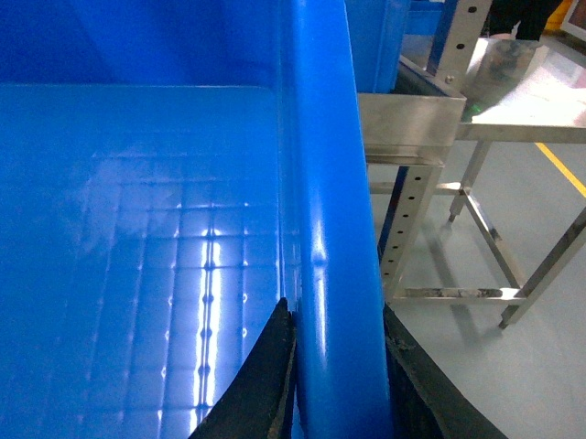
Along the viewing axis, pixel (149, 340) lies beyond pixel (306, 60) by 4.5 inches.
The distance from the camera to pixel (109, 305) comes out to 8.6 inches.
The depth of pixel (237, 341) is 8.3 inches.
Pixel (67, 18) has a depth from the camera of 9.7 inches.
The distance from the camera to pixel (210, 138) is 10.5 inches.
From the lens, pixel (192, 396) is about 7.8 inches away.
